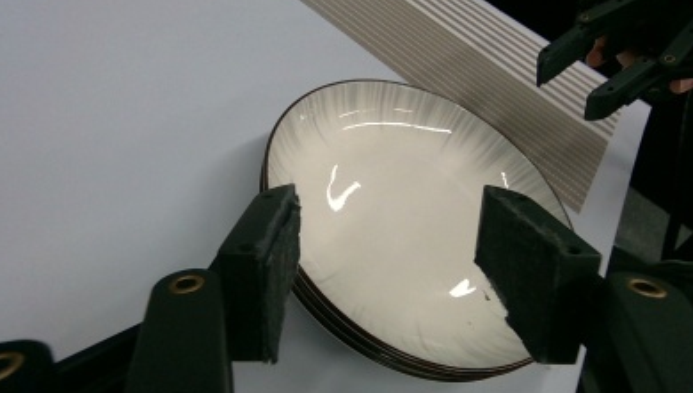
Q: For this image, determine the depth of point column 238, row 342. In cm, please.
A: 7.4 cm
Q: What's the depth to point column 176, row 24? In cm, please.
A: 30.8 cm
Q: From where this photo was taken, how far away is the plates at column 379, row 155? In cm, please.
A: 26.2 cm
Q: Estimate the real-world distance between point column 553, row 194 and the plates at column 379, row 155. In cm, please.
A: 11.4 cm
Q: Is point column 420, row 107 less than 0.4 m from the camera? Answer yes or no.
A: Yes
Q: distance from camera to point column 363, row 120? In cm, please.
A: 26.1 cm
